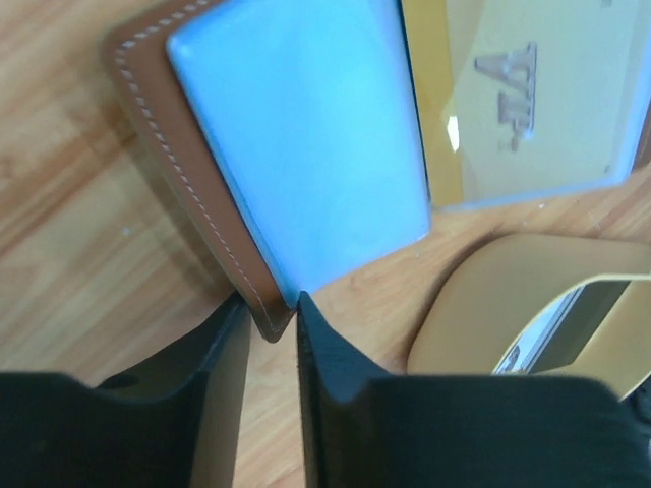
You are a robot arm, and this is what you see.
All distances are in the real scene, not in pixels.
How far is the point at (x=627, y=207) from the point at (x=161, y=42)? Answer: Approximately 0.269 m.
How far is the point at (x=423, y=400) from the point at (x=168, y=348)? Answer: Approximately 0.071 m.
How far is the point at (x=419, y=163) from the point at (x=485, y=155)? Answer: Approximately 0.019 m.
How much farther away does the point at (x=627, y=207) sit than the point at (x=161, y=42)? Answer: Approximately 0.176 m.
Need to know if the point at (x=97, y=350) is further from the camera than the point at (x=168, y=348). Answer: Yes.
